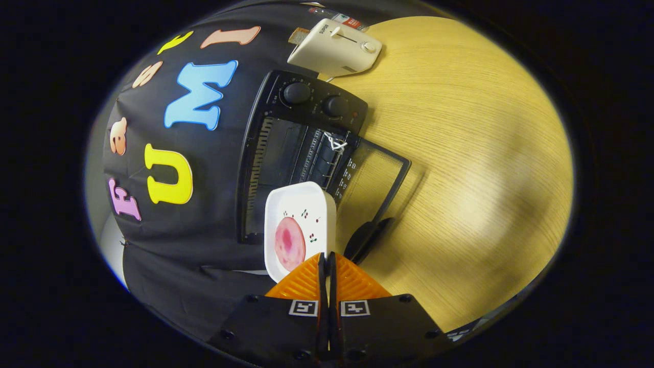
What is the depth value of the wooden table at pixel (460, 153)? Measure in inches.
It's roughly 5.7 in from the lens.
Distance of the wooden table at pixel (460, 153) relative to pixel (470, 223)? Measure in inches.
I'd say 3.5 in.
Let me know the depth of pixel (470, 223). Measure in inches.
About 5.2 in.
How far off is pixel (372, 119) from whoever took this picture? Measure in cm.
It's roughly 26.1 cm from the lens.
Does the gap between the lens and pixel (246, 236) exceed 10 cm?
yep
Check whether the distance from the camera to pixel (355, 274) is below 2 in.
nope
